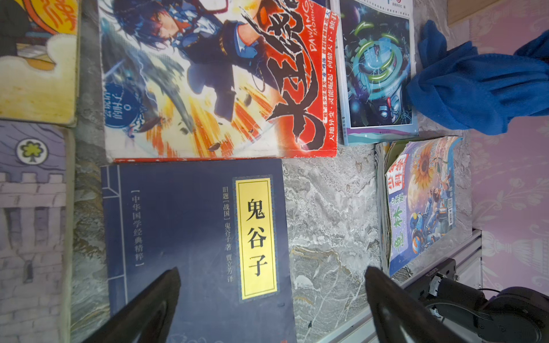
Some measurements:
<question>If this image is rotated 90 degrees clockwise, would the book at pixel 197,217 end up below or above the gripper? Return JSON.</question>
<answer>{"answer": "above"}</answer>
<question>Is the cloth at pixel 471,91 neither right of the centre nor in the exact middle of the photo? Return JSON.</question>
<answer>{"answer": "no"}</answer>
